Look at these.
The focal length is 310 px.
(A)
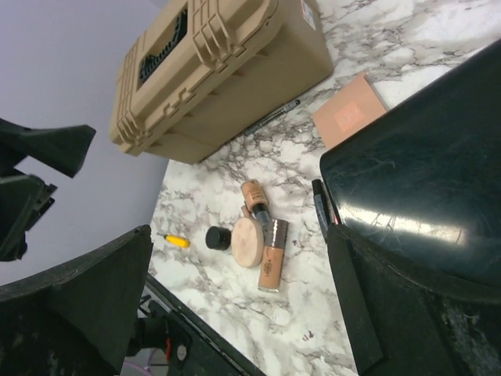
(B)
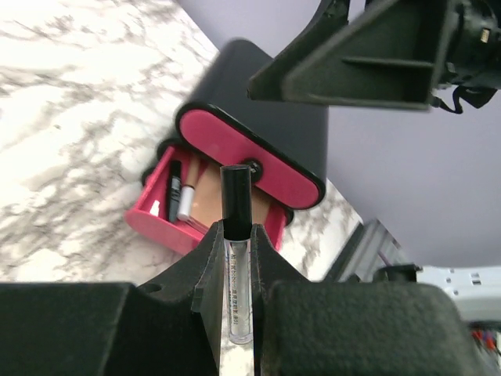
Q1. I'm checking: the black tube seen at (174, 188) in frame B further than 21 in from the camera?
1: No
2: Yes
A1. 1

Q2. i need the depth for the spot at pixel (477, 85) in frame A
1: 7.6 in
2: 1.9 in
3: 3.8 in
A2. 1

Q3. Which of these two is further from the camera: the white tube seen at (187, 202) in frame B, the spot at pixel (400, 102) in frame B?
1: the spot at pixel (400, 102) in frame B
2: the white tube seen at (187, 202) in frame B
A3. 2

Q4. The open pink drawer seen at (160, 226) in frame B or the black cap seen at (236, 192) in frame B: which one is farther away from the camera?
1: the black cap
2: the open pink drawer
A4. 2

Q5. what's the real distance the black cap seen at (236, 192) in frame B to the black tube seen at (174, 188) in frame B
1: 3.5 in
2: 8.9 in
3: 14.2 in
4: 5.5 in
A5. 2

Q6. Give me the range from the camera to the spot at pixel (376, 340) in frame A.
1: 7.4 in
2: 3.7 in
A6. 2

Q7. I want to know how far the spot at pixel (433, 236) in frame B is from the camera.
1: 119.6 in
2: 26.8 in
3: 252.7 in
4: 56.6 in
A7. 2

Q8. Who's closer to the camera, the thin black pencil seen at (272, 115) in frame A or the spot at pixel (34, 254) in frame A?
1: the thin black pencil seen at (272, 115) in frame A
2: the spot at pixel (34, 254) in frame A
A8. 1

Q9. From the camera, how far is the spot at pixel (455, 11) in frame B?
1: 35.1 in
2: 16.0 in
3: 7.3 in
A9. 3

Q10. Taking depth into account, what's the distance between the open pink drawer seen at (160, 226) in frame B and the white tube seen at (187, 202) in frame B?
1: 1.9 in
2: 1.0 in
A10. 1

